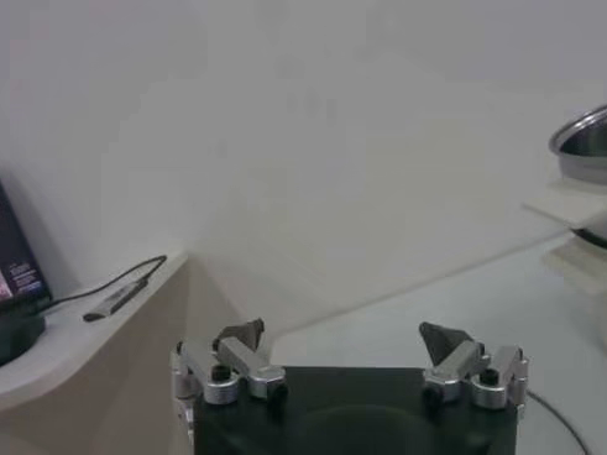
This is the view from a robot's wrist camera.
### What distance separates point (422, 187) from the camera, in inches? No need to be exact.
25 inches

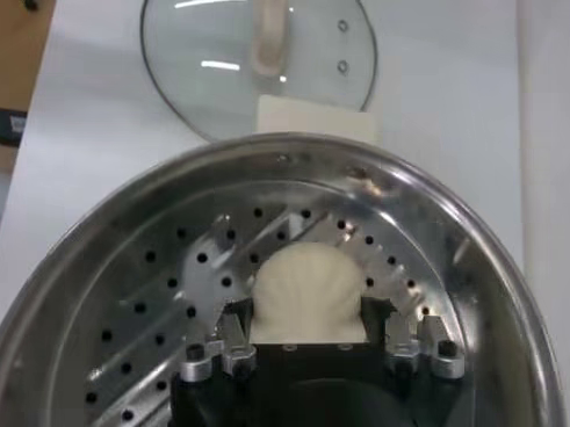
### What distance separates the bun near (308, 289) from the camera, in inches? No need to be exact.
9 inches

